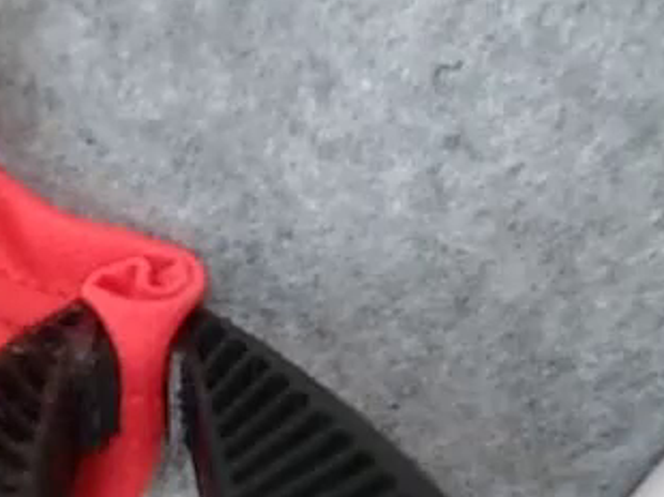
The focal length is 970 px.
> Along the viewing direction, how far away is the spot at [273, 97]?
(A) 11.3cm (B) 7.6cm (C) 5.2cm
A
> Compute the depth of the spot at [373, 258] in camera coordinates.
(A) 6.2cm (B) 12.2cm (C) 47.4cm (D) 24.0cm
B
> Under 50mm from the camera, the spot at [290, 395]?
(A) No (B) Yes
A
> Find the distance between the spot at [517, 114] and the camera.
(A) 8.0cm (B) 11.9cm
B
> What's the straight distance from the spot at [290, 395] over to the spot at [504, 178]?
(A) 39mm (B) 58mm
A
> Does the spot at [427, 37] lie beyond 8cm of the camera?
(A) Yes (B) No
A
